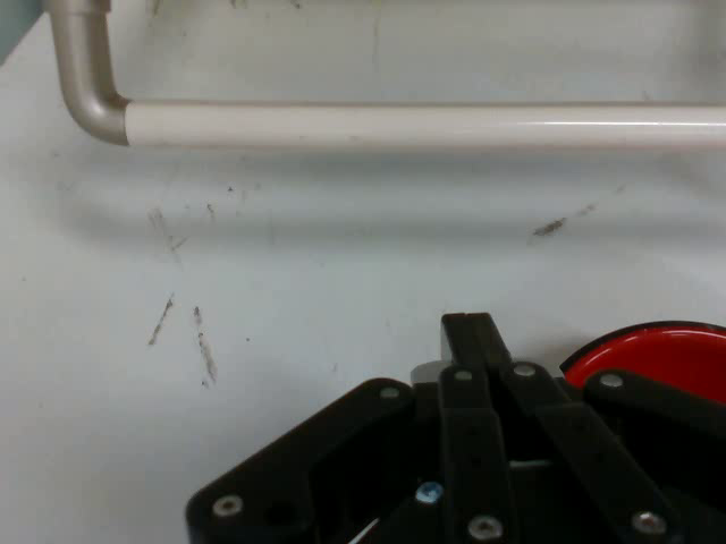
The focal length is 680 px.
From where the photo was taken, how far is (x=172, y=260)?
1.180 feet

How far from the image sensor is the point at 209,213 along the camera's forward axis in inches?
14.67

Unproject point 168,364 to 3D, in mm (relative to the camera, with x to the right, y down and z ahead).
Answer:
(-94, 45, 333)

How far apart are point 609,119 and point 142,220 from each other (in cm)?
24.5

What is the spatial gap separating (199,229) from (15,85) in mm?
154

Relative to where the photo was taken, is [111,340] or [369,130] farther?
[111,340]

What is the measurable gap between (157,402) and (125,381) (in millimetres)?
20

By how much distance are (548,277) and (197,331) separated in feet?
0.59

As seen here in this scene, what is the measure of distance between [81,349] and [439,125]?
8.37 inches

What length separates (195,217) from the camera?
0.37m

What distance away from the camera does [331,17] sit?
446 mm

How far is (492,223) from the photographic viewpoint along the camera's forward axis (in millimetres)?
370

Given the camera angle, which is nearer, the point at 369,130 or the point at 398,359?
the point at 369,130

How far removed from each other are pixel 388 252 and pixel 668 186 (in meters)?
0.16

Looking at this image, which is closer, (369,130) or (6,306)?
(369,130)

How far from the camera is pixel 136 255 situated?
361 millimetres

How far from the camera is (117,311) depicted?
34.6cm

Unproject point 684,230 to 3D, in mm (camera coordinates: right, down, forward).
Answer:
(171, -22, 369)

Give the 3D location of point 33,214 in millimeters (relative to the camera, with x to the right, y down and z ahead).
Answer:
(-177, -30, 372)

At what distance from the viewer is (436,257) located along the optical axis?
36.1cm

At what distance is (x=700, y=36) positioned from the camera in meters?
0.44
